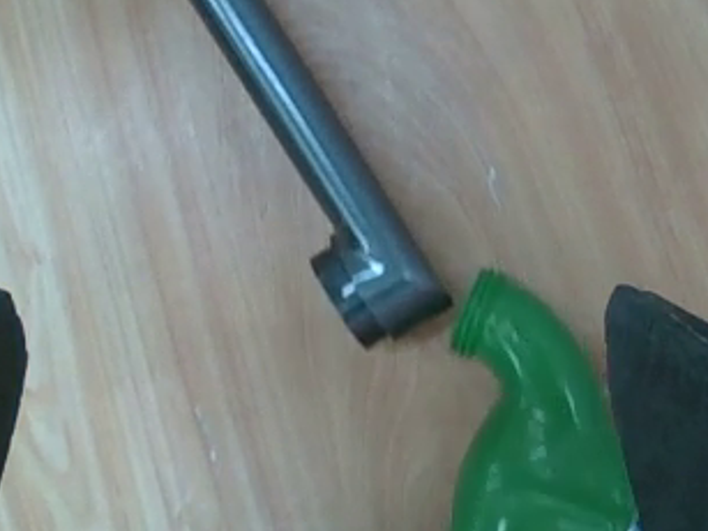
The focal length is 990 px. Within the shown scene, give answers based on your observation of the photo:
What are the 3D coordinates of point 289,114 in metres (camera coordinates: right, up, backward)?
(-0.014, 0.032, -0.205)

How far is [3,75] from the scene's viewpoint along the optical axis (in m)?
0.234

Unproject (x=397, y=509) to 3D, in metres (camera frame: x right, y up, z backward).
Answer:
(0.010, -0.055, -0.229)

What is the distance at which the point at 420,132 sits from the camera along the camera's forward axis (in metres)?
0.225

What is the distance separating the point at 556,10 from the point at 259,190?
0.079 m

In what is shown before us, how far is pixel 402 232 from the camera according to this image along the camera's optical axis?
20.5 centimetres

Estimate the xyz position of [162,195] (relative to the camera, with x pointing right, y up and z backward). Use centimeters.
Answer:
(-4.5, 1.7, -23.2)

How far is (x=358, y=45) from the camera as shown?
0.225m

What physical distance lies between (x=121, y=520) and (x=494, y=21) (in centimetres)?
14.5

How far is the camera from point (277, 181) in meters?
0.229

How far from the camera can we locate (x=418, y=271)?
203mm

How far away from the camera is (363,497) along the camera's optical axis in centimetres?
23.0

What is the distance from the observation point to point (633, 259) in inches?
8.72

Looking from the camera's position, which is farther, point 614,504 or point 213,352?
point 213,352

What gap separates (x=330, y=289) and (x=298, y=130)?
0.034m

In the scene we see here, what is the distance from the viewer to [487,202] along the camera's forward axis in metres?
0.224

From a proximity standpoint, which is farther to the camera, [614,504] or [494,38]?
[494,38]

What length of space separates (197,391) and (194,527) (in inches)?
1.25

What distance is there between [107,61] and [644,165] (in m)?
0.126

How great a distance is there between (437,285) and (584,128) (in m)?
0.051
